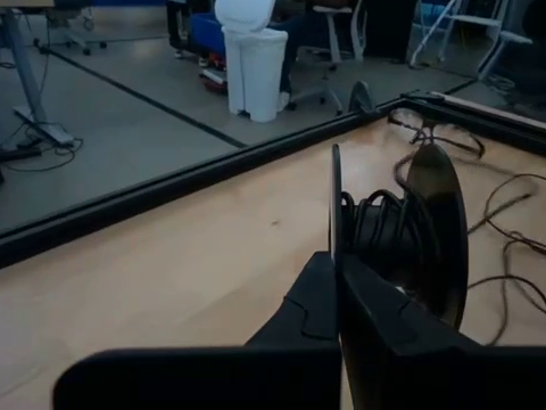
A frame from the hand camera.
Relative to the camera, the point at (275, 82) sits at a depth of 2.6 metres.
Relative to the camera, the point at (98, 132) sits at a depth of 2.3 metres.
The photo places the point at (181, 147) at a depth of 2.2 metres.
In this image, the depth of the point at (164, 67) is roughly 3.7 metres.
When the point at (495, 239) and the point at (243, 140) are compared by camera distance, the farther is the point at (243, 140).
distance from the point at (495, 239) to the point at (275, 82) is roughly 2.5 metres
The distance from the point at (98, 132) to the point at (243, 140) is 0.9 metres.
